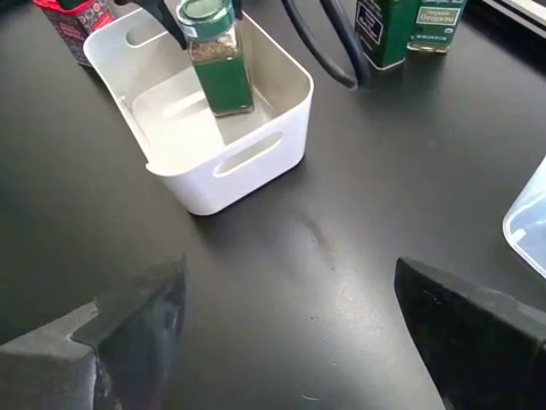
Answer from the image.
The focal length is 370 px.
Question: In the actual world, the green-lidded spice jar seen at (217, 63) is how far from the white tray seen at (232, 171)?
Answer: 10.1 cm

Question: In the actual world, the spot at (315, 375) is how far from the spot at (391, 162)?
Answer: 18.8 cm

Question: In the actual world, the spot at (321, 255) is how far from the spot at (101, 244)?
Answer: 19.5 cm

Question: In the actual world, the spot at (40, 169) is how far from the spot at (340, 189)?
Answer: 30.9 cm

